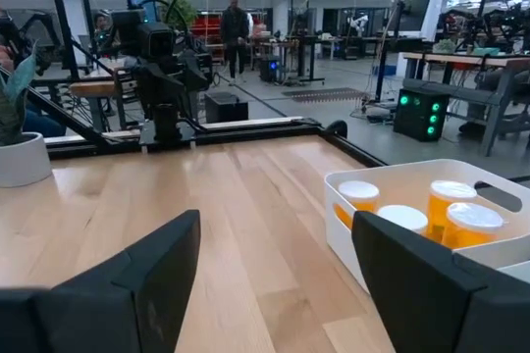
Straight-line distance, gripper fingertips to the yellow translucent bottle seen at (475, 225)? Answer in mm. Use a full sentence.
Distance from the claw tips to the yellow translucent bottle seen at (475, 225) is estimated at 277 mm.
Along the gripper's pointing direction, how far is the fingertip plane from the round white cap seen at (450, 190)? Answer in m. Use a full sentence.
The forward distance from the fingertips along the tool axis to the round white cap seen at (450, 190) is 0.221 m.
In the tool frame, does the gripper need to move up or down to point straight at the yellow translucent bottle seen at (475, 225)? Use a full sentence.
To aim directly at the yellow translucent bottle seen at (475, 225), the end effector must shift, in its own frame, down.
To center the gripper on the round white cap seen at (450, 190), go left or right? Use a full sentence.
Relative to my fingers, the round white cap seen at (450, 190) is on my right.
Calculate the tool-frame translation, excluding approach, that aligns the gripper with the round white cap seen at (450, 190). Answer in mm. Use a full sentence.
To center the round white cap seen at (450, 190) on the tool axis, the gripper moves 215 mm to the right and 82 mm down.
